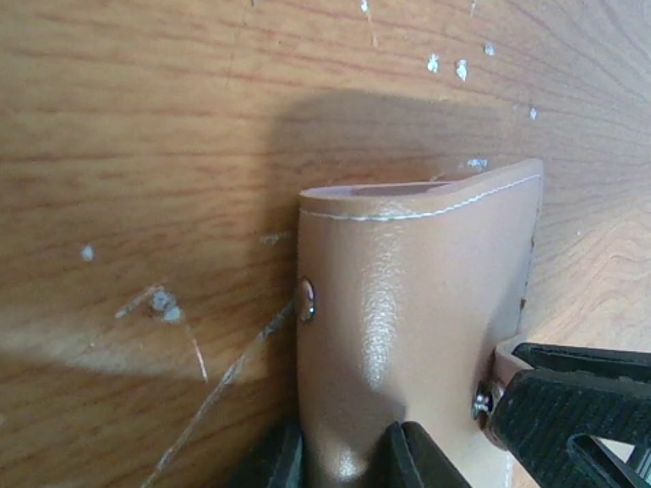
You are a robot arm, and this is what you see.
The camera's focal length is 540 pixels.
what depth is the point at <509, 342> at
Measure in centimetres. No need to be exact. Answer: The point at <509, 342> sits about 13 cm away.
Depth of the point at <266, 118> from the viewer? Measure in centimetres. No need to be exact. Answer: I'd estimate 8 cm.
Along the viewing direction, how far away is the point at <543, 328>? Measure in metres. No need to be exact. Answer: The camera is 0.20 m from the point at <543, 328>.
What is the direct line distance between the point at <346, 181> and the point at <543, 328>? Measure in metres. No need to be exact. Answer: roughly 0.14 m
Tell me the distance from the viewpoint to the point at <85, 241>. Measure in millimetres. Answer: Close to 63 mm.
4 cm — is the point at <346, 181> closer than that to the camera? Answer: No.
